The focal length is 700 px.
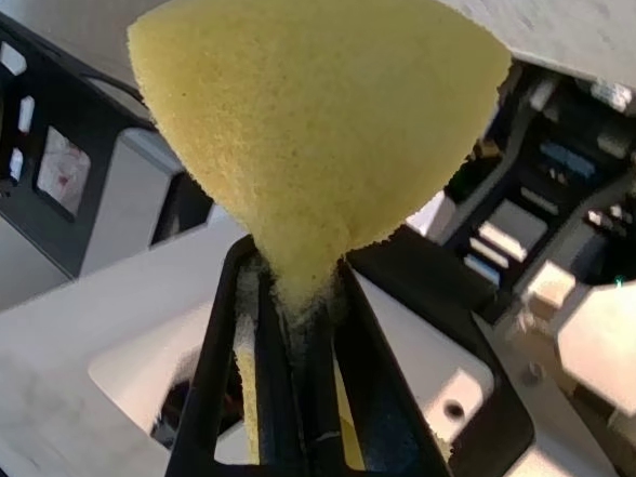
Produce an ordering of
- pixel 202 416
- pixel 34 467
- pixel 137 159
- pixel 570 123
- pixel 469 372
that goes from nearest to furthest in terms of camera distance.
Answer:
1. pixel 202 416
2. pixel 34 467
3. pixel 469 372
4. pixel 137 159
5. pixel 570 123

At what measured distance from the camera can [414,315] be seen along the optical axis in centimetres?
41.5

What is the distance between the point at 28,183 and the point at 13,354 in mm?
313

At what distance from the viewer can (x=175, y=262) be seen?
0.354 meters

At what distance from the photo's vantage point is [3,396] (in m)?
0.241

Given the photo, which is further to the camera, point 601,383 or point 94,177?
point 601,383

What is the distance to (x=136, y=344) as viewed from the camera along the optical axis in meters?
0.295

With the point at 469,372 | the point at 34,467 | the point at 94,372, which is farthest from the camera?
the point at 469,372

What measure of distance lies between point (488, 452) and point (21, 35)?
0.435 m

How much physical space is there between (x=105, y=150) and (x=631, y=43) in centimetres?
34.2

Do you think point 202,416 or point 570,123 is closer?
point 202,416

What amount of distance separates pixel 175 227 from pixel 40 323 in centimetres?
19.2

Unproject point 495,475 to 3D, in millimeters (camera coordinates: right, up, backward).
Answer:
(94, -127, -382)

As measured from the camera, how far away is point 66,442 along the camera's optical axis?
23.6 centimetres

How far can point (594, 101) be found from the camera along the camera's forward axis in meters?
0.943

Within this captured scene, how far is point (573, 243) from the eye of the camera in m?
1.102

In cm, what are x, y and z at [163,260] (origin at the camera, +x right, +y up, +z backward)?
(-8.0, -1.1, -35.1)

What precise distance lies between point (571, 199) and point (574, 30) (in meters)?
0.730

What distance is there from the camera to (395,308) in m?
0.409

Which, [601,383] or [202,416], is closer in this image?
[202,416]

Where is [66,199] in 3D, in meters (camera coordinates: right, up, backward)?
(-0.192, 0.030, -0.514)

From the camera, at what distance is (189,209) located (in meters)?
0.459

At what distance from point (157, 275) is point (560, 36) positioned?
20.1 cm
